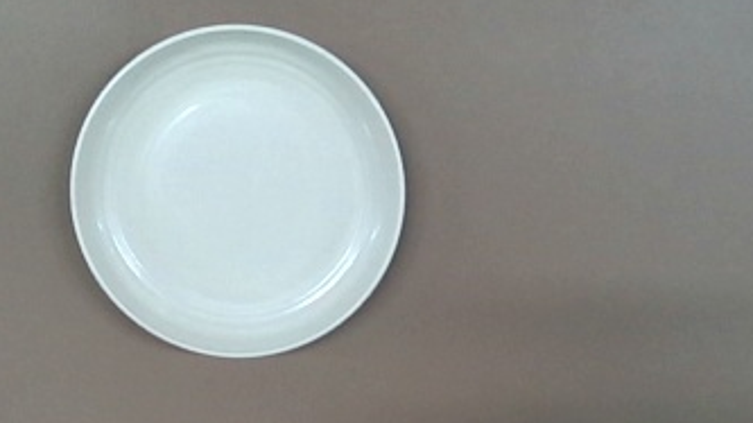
Planning a pinch grasp: is the beige plate at pixel <236, 193> narrower than the 9.4 centimeters finger gap?
No
Work out how far the beige plate at pixel <236, 193> is from the camera's viewpoint.
54.2 centimeters
